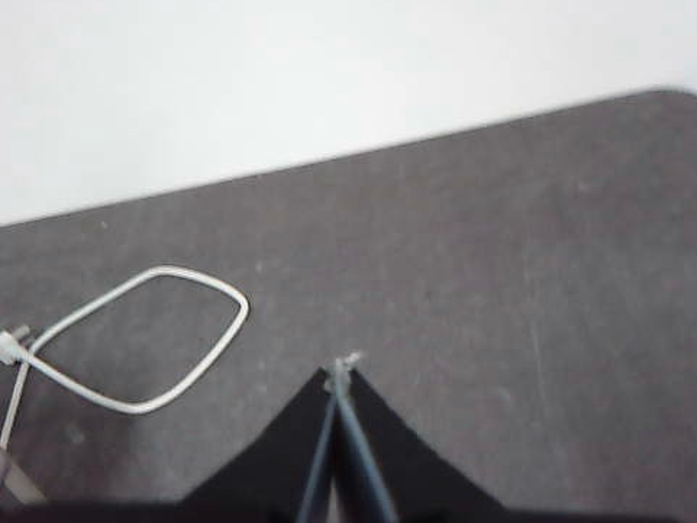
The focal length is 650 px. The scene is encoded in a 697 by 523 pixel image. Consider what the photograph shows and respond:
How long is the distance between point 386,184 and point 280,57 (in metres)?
0.190

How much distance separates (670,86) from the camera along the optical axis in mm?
811

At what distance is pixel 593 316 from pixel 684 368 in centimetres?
8.2

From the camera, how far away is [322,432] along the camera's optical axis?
0.101 metres

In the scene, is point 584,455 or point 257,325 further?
point 257,325

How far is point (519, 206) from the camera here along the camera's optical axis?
2.256 ft

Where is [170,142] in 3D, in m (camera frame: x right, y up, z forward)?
(-0.220, 0.147, 0.805)

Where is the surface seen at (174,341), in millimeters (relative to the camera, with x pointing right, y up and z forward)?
(-168, -77, 631)

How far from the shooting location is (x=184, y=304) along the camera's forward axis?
0.669 meters

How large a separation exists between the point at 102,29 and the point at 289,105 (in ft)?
0.719

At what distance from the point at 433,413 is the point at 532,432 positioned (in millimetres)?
75

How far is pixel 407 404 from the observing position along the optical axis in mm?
526

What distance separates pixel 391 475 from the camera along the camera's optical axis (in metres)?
0.088

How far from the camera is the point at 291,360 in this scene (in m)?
0.586

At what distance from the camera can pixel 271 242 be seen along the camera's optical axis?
2.370 feet

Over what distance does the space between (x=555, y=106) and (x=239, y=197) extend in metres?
0.410

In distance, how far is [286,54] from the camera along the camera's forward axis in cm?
74.5

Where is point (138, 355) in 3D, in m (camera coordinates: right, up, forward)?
(-0.201, -0.090, 0.626)

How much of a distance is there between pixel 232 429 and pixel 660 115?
0.599 meters

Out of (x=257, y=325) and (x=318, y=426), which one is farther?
(x=257, y=325)

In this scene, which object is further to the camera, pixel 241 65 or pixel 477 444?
pixel 241 65

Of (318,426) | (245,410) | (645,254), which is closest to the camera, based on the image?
(318,426)

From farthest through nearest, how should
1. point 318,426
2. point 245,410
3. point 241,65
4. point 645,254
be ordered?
point 241,65 > point 645,254 > point 245,410 > point 318,426
